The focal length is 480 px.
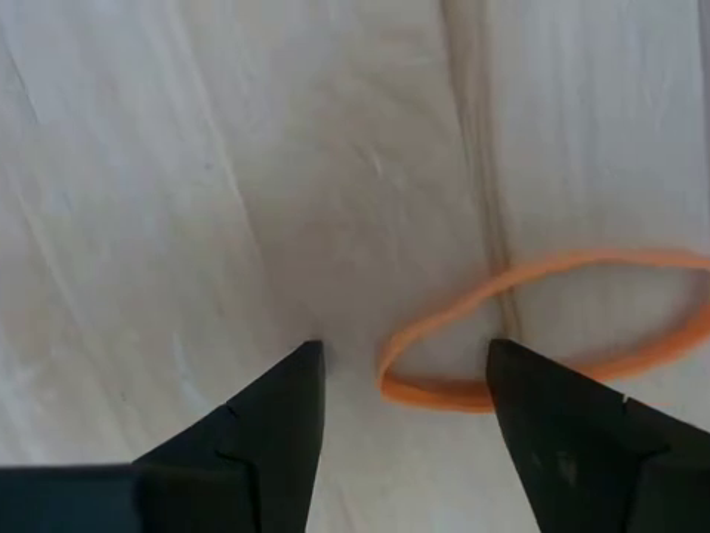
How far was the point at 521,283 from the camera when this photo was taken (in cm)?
9.8

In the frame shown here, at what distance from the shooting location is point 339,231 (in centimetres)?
9.6

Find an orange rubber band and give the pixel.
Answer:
(564, 333)

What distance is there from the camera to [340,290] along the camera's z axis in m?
0.100

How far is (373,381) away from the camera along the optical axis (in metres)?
0.106

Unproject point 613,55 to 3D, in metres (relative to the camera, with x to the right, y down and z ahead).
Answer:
(0.047, -0.038, 0.087)

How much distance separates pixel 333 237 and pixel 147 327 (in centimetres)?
4.5

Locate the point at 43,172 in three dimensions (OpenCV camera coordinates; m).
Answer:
(-0.061, -0.018, 0.094)

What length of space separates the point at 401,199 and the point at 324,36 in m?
0.033

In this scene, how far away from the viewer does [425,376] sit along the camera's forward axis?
10.5cm

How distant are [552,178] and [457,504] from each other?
7.9cm

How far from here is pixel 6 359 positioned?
0.346 ft

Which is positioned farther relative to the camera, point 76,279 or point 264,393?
point 76,279

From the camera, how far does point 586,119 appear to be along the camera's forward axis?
9.0cm

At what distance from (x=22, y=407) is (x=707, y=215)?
15.3 centimetres

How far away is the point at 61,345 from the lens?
0.342 ft

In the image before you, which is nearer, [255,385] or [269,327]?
[255,385]
